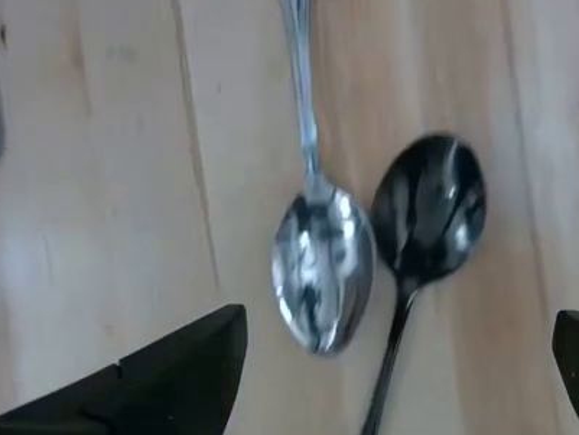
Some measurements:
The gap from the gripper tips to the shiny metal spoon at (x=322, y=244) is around 6.1 cm.
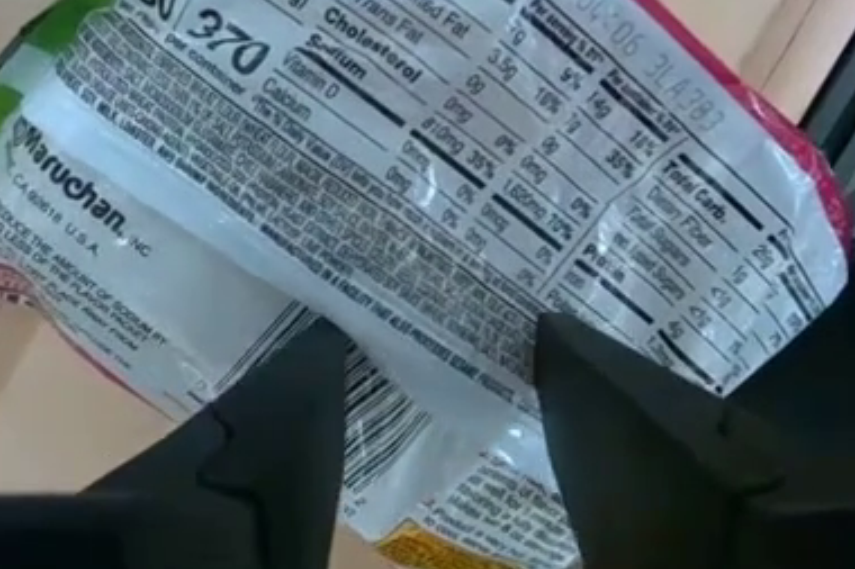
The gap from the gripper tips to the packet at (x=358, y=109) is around 3.8 cm.
